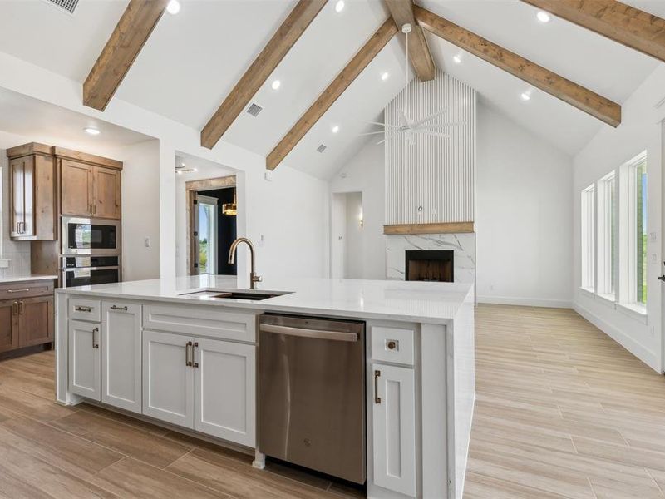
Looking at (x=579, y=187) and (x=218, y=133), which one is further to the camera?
(x=579, y=187)

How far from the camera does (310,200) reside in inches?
312

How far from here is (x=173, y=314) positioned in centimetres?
215

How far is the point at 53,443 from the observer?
2113 millimetres

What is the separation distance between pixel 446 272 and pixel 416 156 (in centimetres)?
237

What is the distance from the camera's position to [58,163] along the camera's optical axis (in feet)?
13.7

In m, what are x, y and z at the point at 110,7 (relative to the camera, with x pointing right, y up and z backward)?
(-1.90, 2.07, -3.00)

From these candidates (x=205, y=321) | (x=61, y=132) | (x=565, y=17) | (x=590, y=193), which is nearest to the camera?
(x=205, y=321)

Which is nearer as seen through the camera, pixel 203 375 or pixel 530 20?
pixel 203 375

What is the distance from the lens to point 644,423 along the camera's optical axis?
8.00ft

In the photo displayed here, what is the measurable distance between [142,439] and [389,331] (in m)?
1.74

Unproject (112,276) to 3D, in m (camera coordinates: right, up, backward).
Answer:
(-2.91, -0.36, -4.65)

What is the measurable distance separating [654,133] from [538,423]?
2944 millimetres

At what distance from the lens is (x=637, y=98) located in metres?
3.78

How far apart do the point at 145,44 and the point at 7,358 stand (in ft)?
12.1

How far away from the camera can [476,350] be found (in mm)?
4166

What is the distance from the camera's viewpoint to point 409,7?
4813mm

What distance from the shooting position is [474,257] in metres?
6.86

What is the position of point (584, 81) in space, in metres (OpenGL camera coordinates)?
(2.87, 1.91, -4.21)

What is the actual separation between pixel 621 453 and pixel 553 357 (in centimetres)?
195

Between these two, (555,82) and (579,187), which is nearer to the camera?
(555,82)

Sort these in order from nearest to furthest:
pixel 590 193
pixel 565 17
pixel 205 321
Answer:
pixel 205 321
pixel 565 17
pixel 590 193

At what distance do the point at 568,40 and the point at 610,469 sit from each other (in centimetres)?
381
